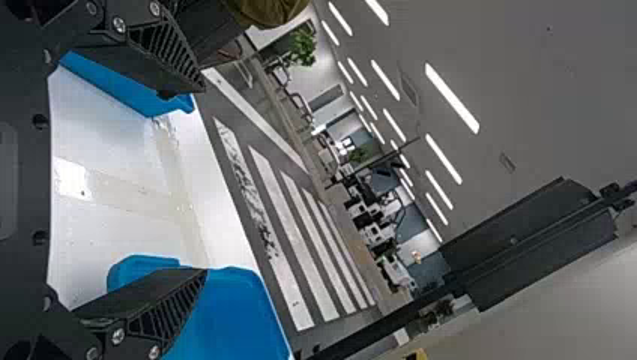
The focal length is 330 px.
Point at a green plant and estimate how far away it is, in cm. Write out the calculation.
Location: (301, 56)
Endpoints: (300, 65), (304, 30)
Span in the image = √((304 − 300)² + (65 − 30)²) = 35 px
True span ≈ 82.6 cm
Depth = focal length × true span / span in the image = 330 × 82.6 / 35 = 778.8 cm
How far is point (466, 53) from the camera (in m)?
3.669
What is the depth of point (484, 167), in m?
4.994
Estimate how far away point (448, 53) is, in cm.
403.5
